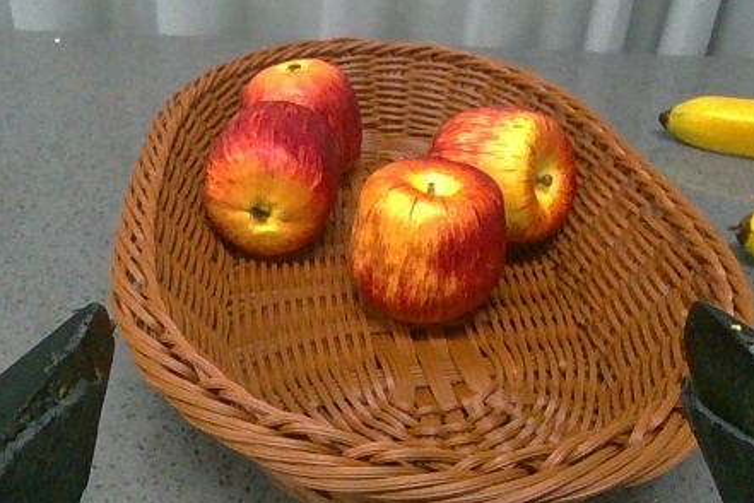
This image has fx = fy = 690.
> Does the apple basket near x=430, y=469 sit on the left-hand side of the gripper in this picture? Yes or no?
No.
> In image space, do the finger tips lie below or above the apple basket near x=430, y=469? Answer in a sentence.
In the image, the finger tips are above the apple basket near x=430, y=469.
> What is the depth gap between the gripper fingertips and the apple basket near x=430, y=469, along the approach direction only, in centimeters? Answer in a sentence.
Ignoring sideways offset, the apple basket near x=430, y=469 is ahead of the fingertips along the gripper's axis by 3.6cm.
